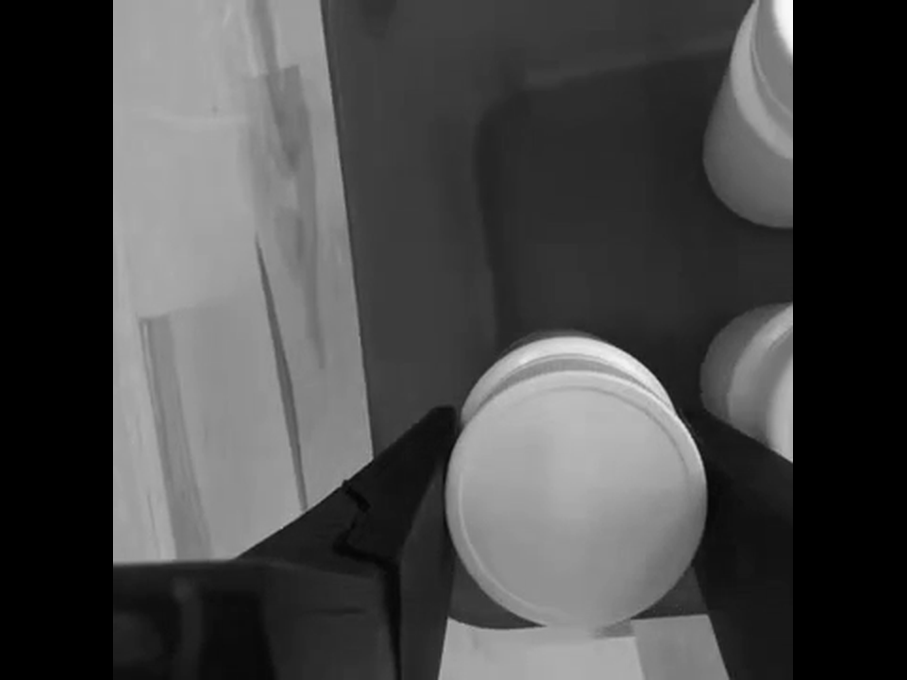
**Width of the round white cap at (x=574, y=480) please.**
approx. 3.6 centimetres

